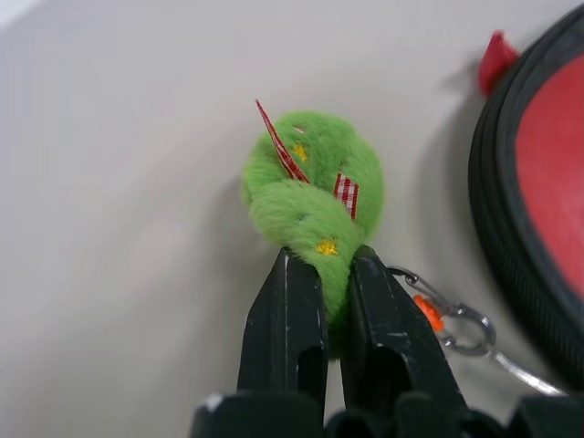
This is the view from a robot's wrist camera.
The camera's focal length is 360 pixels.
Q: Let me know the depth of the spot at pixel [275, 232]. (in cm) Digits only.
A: 9
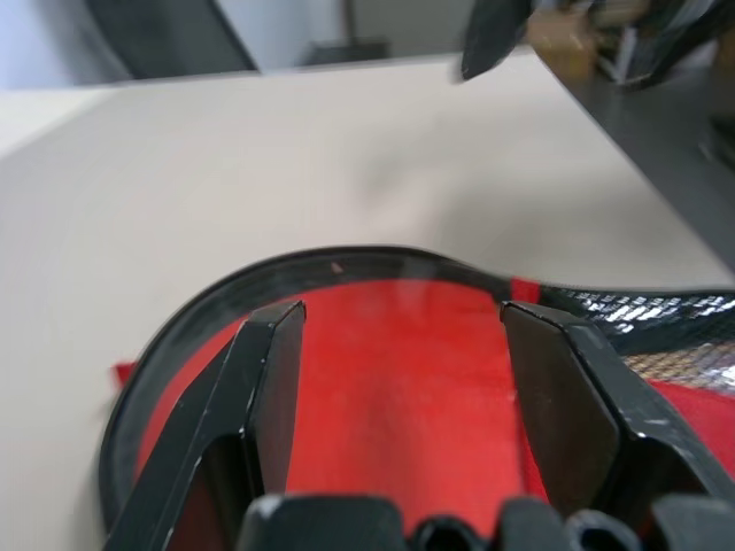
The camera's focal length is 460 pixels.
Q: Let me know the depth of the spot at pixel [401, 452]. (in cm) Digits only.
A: 16
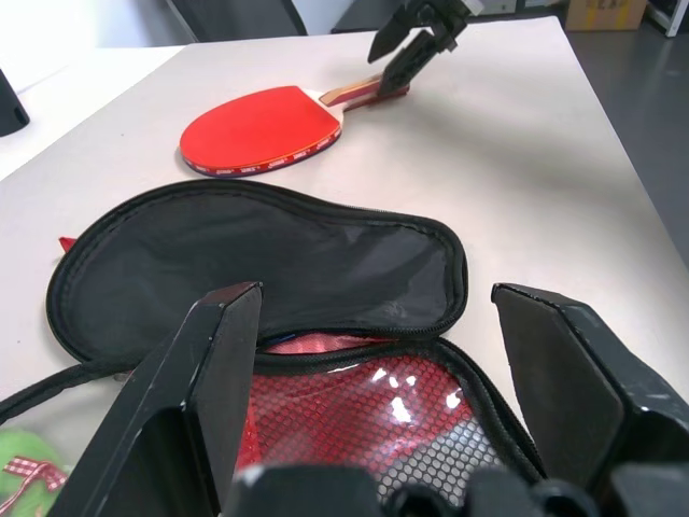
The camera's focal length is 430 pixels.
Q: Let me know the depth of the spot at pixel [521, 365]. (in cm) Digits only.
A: 9
